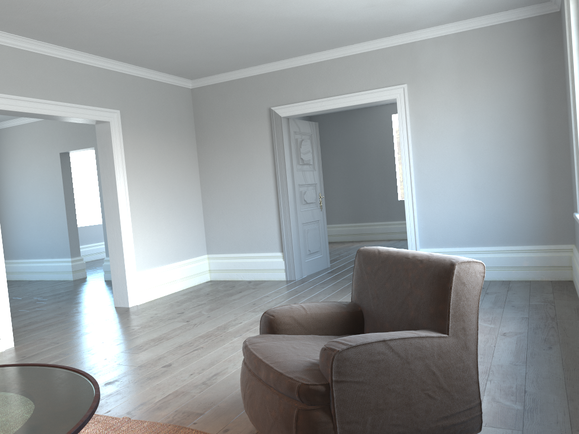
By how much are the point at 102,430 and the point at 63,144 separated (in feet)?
21.4

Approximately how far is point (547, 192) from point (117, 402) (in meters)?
4.39

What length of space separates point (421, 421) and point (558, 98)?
416 cm

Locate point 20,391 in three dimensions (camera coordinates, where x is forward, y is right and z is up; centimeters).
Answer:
(185, -99, -66)

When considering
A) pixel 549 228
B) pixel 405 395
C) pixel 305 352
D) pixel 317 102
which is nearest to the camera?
pixel 405 395

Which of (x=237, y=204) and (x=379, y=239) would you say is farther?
(x=379, y=239)

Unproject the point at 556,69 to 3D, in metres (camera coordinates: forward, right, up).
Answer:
(4.94, 2.63, 1.42)

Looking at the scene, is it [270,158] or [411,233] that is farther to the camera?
[270,158]

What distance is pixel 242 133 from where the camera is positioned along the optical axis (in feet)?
21.5

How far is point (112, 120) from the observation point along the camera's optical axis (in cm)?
554

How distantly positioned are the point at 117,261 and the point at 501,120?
4.40 metres

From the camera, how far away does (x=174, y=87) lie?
6555 mm

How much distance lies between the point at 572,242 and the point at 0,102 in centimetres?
552

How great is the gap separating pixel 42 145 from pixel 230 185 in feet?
12.2

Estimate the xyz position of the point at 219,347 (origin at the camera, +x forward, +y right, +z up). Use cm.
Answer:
(381, -54, -102)

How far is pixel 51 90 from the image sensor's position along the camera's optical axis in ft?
16.0

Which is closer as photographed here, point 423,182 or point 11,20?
point 11,20

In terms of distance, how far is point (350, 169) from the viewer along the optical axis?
1017 centimetres

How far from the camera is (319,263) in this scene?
6927 millimetres

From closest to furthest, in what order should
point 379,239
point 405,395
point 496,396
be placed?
point 405,395 → point 496,396 → point 379,239

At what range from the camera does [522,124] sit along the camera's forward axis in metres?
5.11

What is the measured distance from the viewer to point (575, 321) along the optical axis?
3.67 m

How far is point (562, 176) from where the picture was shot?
4.99 meters
